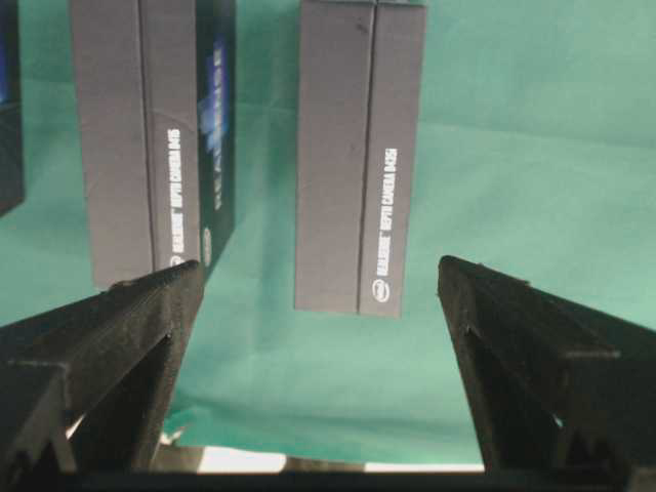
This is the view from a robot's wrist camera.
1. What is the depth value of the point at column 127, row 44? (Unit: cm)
28.8 cm
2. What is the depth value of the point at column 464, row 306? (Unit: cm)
14.1 cm
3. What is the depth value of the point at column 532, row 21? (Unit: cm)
35.4 cm
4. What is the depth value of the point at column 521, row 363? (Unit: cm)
11.2 cm
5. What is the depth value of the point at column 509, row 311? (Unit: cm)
11.7 cm
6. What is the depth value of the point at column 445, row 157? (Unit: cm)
38.6 cm
